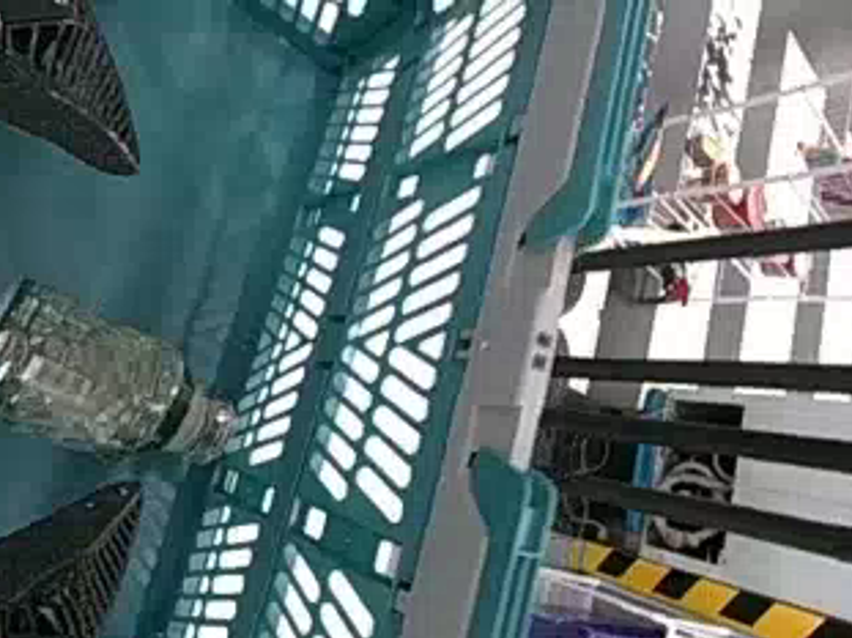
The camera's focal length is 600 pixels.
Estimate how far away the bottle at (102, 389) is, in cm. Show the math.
Physical span ≈ 5.9 cm
Opposite edges: (78, 442), (132, 328)
Span in pixels = √((132 − 78)² + (442 − 328)²) = 126 px
Depth = focal length × physical span / span in pixels = 600 × 5.9 / 126 = 28.1 cm
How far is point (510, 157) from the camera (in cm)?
24.5
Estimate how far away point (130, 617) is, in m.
0.342
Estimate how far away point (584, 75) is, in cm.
22.7
